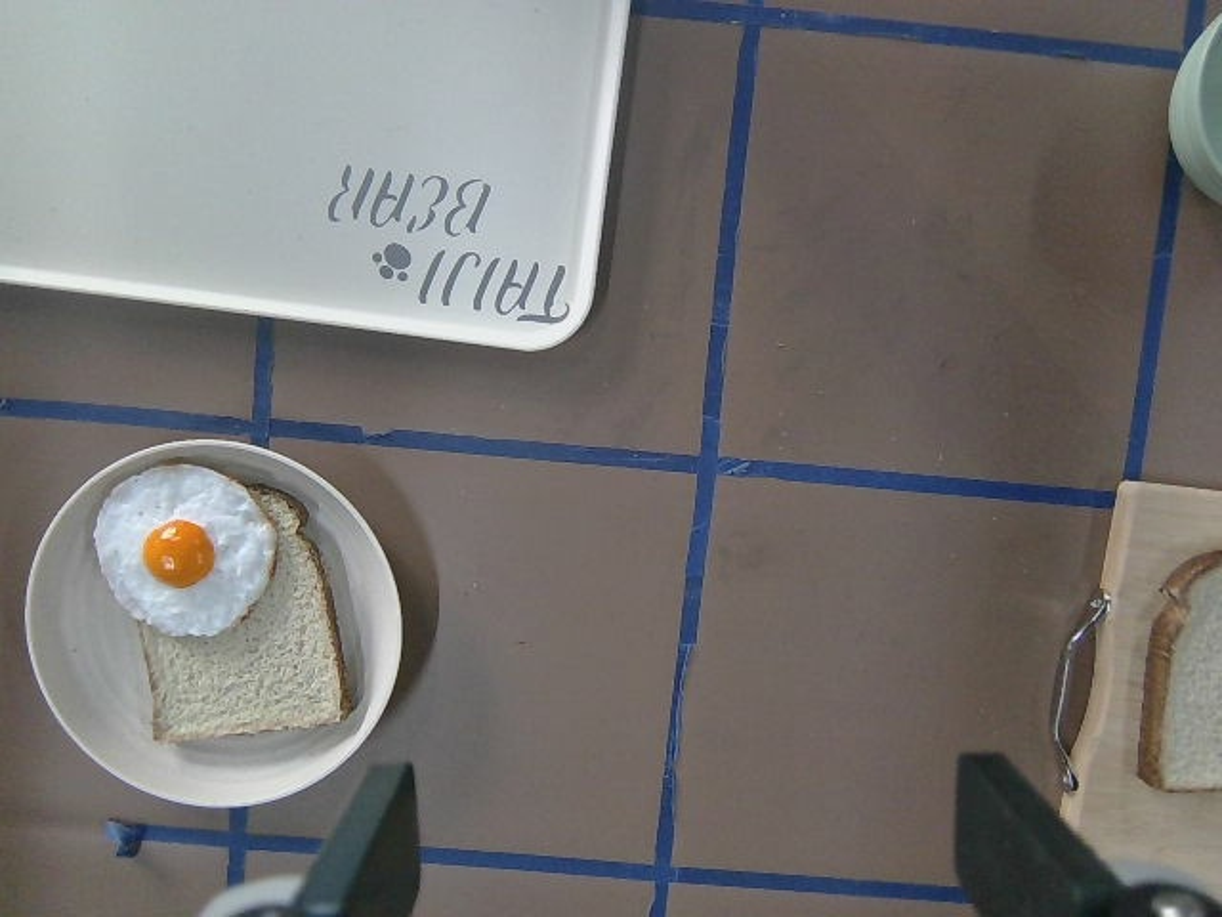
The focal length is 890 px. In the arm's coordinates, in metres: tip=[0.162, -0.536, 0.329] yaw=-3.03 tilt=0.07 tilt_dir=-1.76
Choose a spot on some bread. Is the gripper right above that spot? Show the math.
Bread: at (1180, 707)
Going straight down, the gripper lands at: (626, 538)
Offset right in the image ≈ 0.298 m
Offset up in the image ≈ -0.099 m
Image right, in the arm's axes = (cos(yaw), sin(yaw)) = (cos(-3.03), sin(-3.03)) = (-0.994, -0.111)
Image up, in the arm's axes = (-sin(yaw), cos(yaw)) = (0.111, -0.994)
Move = offset right * image right + offset up * image up = 0.298 * (-0.994, -0.111) + (-0.099) * (0.111, -0.994) = (-0.307, 0.065) m
Goal = tip + move = (0.162, -0.536) + (-0.307, 0.065) = (-0.145, -0.471) m
Distance to move = sqrt((-0.307)^2 + 0.065^2) = 0.314 m
Lined up (within 0.02 m)? 0.314 >= 0.02, so no
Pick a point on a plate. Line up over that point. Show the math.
Plate: at (83, 639)
Going straight down, the gripper lands at: (626, 538)
Offset right in the image ≈ -0.297 m
Offset up in the image ≈ -0.044 m
Image right, in the arm's axes = (cos(yaw), sin(yaw)) = (cos(-3.03), sin(-3.03)) = (-0.994, -0.111)
Image up, in the arm's axes = (-sin(yaw), cos(yaw)) = (0.111, -0.994)
Move = offset right * image right + offset up * image up = -0.297 * (-0.994, -0.111) + (-0.044) * (0.111, -0.994) = (0.290, 0.077) m
Goal = tip + move = (0.162, -0.536) + (0.290, 0.077) = (0.452, -0.459) m
Distance to move = sqrt(0.290^2 + 0.077^2) = 0.300 m
Lined up before moving (within 0.02 m)? 0.300 >= 0.02, so no
